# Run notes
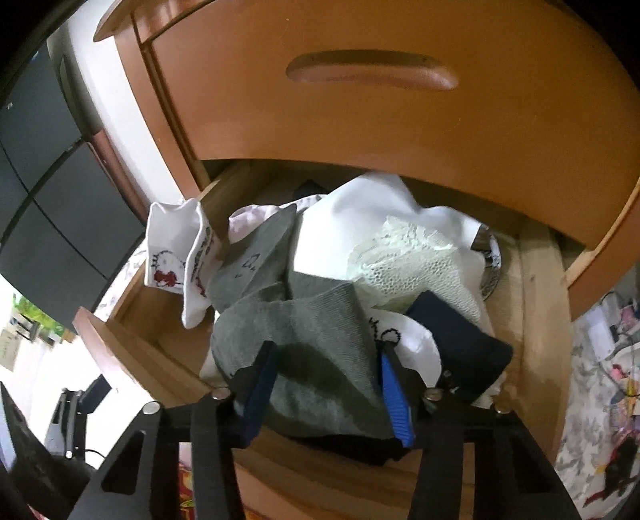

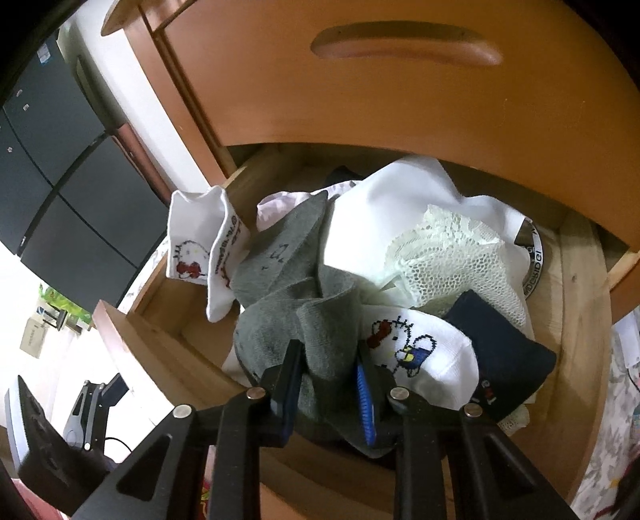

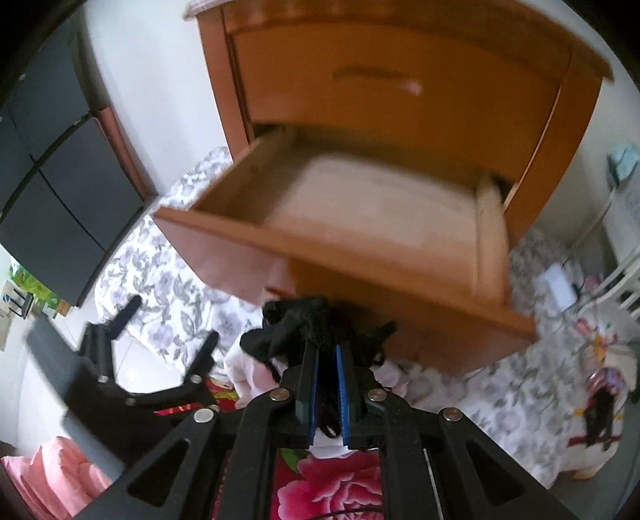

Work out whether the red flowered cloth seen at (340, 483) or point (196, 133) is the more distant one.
point (196, 133)
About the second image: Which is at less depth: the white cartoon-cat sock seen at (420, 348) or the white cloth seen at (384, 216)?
white cartoon-cat sock
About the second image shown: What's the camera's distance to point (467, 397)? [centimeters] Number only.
10
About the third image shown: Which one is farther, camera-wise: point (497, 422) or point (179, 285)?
point (179, 285)
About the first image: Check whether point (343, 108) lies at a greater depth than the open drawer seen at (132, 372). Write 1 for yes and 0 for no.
1
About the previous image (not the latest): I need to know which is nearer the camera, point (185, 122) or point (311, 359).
point (311, 359)
